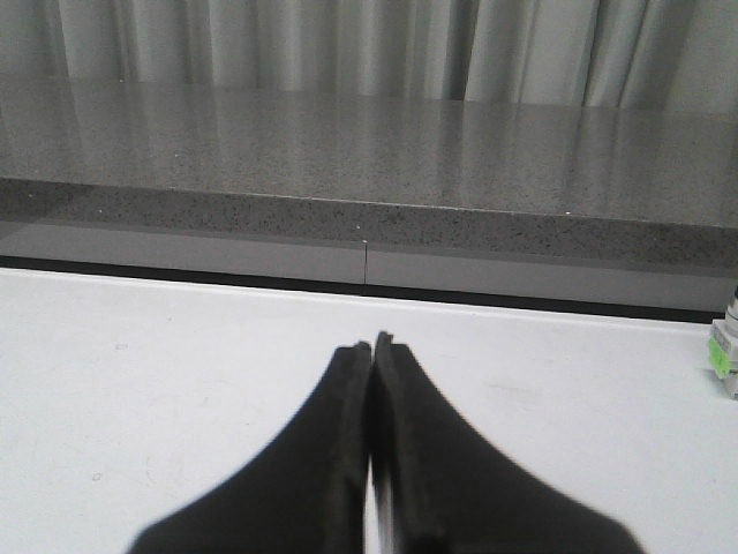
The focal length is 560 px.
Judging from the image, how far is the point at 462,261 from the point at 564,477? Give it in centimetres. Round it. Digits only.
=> 23
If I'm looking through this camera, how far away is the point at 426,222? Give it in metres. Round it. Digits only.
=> 0.51
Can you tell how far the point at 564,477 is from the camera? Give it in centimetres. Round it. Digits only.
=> 35
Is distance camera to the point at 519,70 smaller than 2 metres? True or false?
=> true
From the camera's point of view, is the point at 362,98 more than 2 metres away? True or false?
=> false
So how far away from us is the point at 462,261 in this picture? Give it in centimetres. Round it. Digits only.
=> 53
